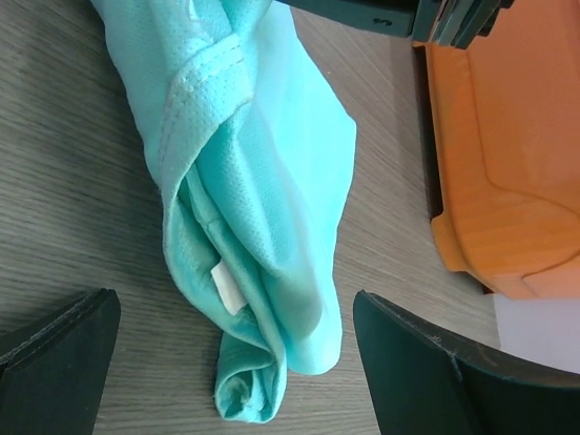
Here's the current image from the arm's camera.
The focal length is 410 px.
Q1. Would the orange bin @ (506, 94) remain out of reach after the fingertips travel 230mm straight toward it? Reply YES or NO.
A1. YES

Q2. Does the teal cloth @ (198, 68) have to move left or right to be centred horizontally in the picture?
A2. right

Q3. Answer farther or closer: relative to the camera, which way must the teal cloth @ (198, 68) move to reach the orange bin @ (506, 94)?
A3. farther

